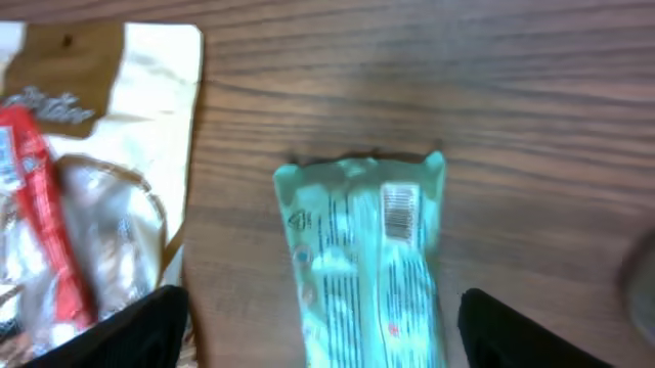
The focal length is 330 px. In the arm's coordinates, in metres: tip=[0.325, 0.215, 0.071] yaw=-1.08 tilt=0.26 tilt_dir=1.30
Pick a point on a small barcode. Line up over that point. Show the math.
Small barcode: pixel (398, 211)
Spot straight below the gripper: (350, 226)
Error right in the image ≈ 0.022 m
Error up in the image ≈ 0.009 m
Image right, in the arm's axes = (cos(yaw), sin(yaw)) = (cos(-1.08), sin(-1.08)) = (0.471, -0.882)
Image up, in the arm's axes = (-sin(yaw), cos(yaw)) = (0.882, 0.471)
Move = error right * image right + error up * image up = 0.022 * (0.471, -0.882) + 0.009 * (0.882, 0.471) = (0.018, -0.015) m
New position = tip + move = (0.325, 0.215) + (0.018, -0.015) = (0.343, 0.200) m
Distance to move = sqrt(0.018^2 + (-0.015)^2) = 0.023 m
Lined up to begin with (within 0.02 m)? 0.023 >= 0.02, so no
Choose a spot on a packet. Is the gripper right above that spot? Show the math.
Packet: pixel (366, 261)
Spot straight below the gripper: (350, 226)
Error right in the image ≈ 0.009 m
Error up in the image ≈ -0.016 m
Image right, in the arm's axes = (cos(yaw), sin(yaw)) = (cos(-1.08), sin(-1.08)) = (0.471, -0.882)
Image up, in the arm's axes = (-sin(yaw), cos(yaw)) = (0.882, 0.471)
Move = error right * image right + error up * image up = 0.009 * (0.471, -0.882) + (-0.016) * (0.882, 0.471) = (-0.010, -0.015) m
New position = tip + move = (0.325, 0.215) + (-0.010, -0.015) = (0.315, 0.200) m
Distance to move = sqrt((-0.010)^2 + (-0.015)^2) = 0.018 m
Lined up (within 0.02 m)? 0.018 < 0.02, so yes
